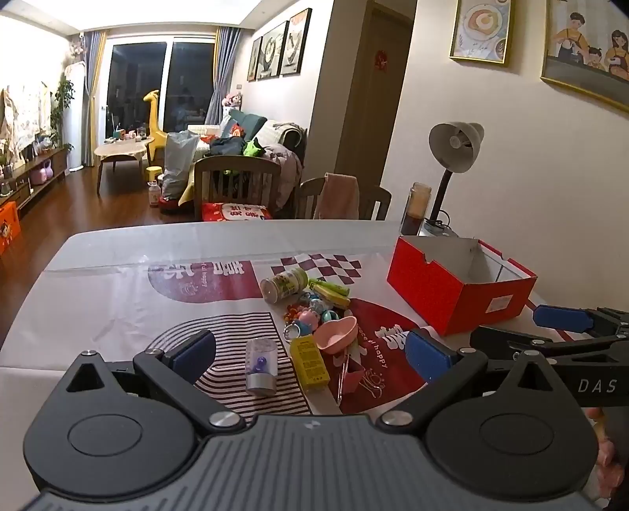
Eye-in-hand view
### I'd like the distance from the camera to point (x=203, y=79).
Point (x=203, y=79) sits about 3.82 meters away.

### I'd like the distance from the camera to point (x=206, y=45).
Point (x=206, y=45) sits about 3.51 meters away.

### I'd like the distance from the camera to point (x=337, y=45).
Point (x=337, y=45) sits about 1.84 meters away.

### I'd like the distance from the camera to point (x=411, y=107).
Point (x=411, y=107) sits about 1.20 meters away.

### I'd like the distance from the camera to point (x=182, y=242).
Point (x=182, y=242) sits about 0.64 meters away.

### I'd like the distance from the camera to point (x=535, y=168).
Point (x=535, y=168) sits about 0.72 meters away.

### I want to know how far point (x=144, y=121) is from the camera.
Somewhere near 3.74 meters.

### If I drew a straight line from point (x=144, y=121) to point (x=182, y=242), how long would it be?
Somewhere around 4.46 meters.

